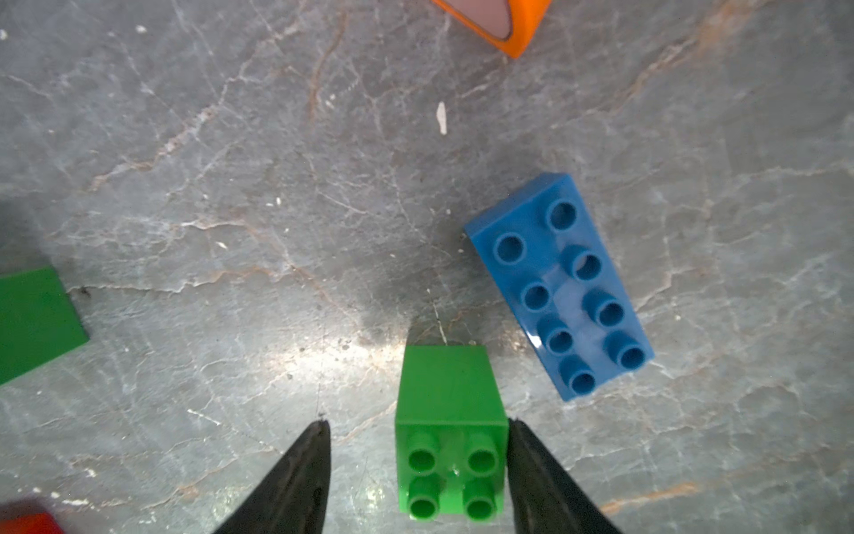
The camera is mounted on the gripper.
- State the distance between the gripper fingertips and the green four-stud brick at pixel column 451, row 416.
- about 0.6 in
